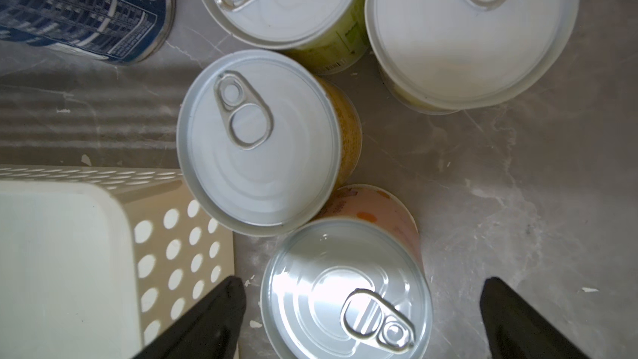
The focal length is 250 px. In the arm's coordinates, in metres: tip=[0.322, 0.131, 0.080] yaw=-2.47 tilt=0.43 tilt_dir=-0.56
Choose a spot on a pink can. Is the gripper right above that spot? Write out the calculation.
Pink can: at (347, 309)
Going straight down, the gripper lands at: (363, 270)
Error right in the picture ≈ -0.007 m
Error up in the picture ≈ -0.016 m
Picture right, in the arm's axes = (cos(yaw), sin(yaw)) = (cos(-2.47), sin(-2.47)) = (-0.783, -0.622)
Picture up, in the arm's axes = (-sin(yaw), cos(yaw)) = (0.622, -0.783)
Move = error right × picture right + error up × picture up = -0.007 × (-0.783, -0.622) + (-0.016) × (0.622, -0.783) = (-0.004, 0.017) m
New position = tip + move = (0.322, 0.131) + (-0.004, 0.017) = (0.318, 0.148) m
Length of the move = √((-0.004)² + 0.017²) = 0.017 m
Lined up (within 0.02 m)? 0.017 < 0.02, so yes
